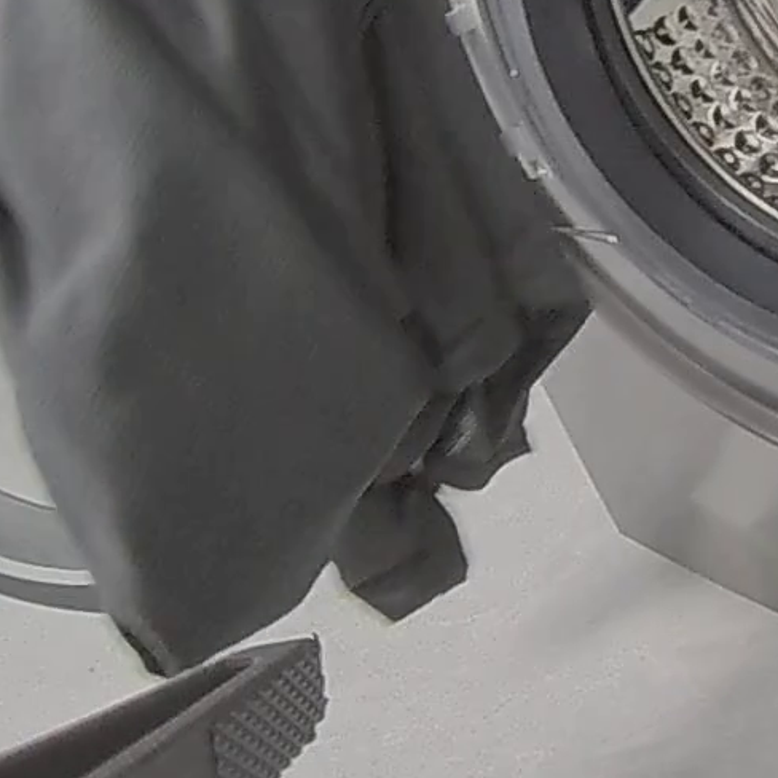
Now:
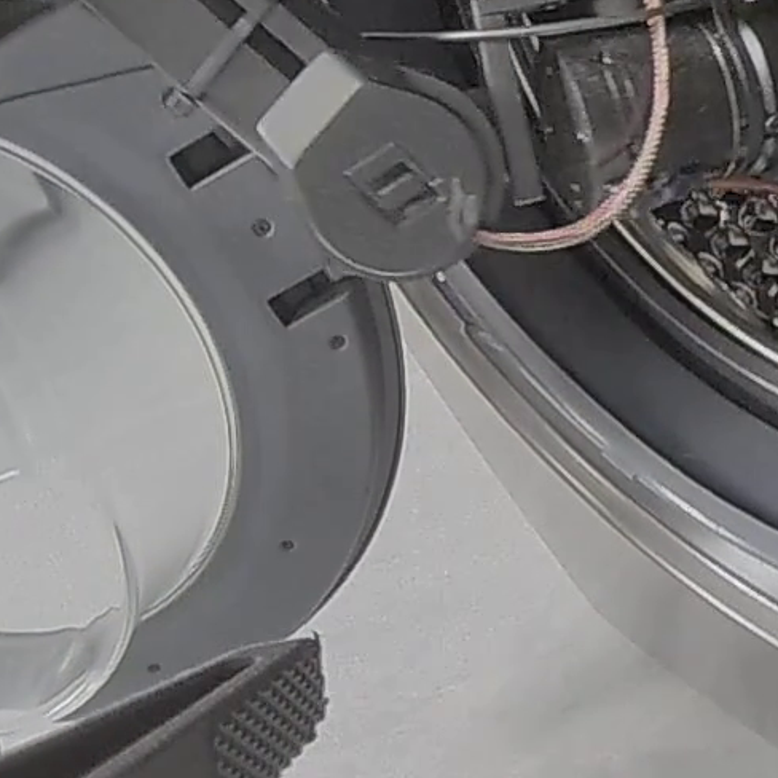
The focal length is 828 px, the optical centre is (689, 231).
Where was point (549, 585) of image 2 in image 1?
[555, 526]
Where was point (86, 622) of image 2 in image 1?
hidden
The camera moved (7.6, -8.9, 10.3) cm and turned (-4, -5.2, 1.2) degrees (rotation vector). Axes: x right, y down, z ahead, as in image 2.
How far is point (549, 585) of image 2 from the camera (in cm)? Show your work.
Same point in image 1: (555, 526)
Lens distortion: too large to triangulate
Depth ≈ 74.2 cm
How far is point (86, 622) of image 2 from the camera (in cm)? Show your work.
Same point in image 1: hidden, so can't triangulate
Depth ≈ 38.5 cm
